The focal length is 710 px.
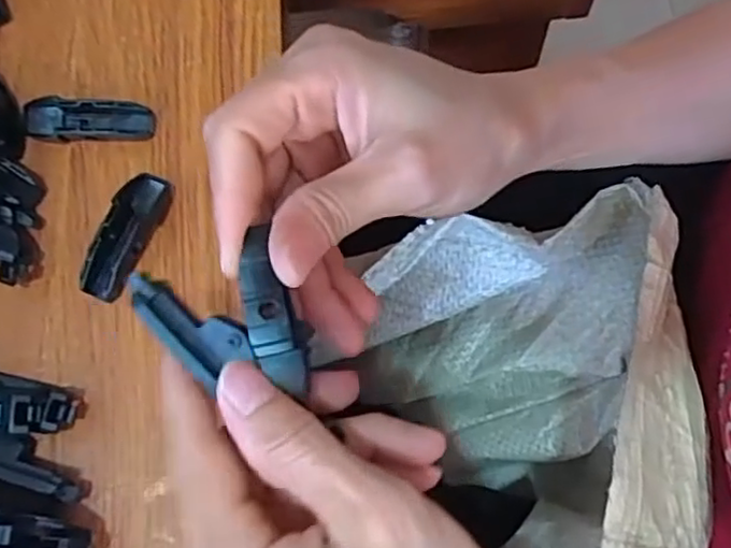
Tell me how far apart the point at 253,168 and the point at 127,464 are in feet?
0.431

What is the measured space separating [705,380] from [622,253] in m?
0.072

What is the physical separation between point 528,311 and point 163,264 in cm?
19.9

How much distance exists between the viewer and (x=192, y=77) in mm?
316

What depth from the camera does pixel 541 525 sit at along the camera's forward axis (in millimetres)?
361

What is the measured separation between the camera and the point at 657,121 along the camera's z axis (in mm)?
277

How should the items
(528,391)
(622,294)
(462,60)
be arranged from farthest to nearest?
(462,60)
(528,391)
(622,294)

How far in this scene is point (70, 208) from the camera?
0.300 m

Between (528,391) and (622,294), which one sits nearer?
(622,294)

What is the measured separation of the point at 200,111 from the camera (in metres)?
0.312

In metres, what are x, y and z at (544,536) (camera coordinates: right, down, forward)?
(0.088, 0.130, 0.350)

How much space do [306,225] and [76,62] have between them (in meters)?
0.182

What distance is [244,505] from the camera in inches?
6.83

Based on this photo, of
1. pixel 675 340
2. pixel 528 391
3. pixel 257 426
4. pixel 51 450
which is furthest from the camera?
pixel 528 391

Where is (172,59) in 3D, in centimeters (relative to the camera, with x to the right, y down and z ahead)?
(-8.7, -9.6, 31.8)

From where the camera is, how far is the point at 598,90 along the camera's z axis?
0.839 ft

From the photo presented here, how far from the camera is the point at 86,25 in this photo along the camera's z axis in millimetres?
325

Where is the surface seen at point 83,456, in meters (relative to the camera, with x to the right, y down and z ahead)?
(-0.106, 0.068, 0.267)

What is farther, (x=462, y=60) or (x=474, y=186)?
(x=462, y=60)

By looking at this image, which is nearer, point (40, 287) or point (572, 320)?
point (40, 287)

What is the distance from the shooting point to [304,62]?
204 millimetres

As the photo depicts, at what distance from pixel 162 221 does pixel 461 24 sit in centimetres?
25.3

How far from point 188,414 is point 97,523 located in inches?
4.02
